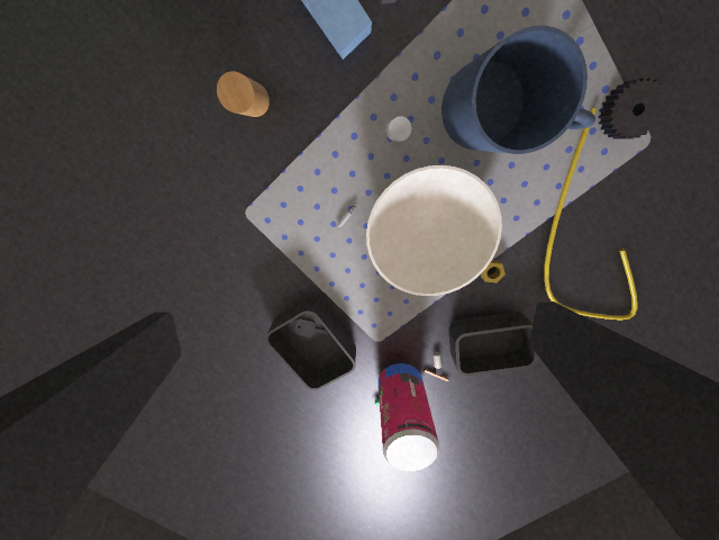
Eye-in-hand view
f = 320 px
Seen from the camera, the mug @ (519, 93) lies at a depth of 331 millimeters.
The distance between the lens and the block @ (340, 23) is 288 millimeters.
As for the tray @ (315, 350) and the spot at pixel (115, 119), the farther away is the tray @ (315, 350).
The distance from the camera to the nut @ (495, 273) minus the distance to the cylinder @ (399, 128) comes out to 90 millimeters.
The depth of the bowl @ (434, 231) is 387 millimeters.
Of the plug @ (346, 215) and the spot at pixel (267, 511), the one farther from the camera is the spot at pixel (267, 511).
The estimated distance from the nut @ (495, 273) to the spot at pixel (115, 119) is 473 millimeters.
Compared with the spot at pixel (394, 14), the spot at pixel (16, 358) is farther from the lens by 156 millimeters.
